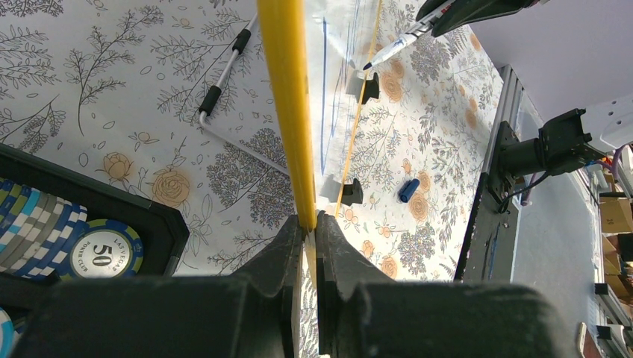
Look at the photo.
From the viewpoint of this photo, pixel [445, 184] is 48.4cm away.
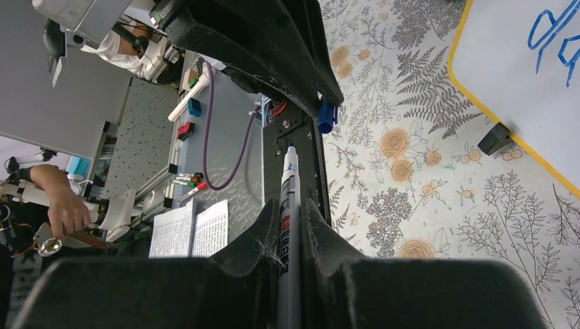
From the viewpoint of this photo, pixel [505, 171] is 29.1cm away.
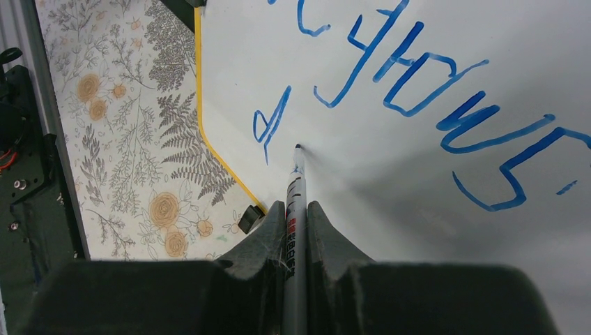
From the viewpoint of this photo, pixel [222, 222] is 31.6cm away.
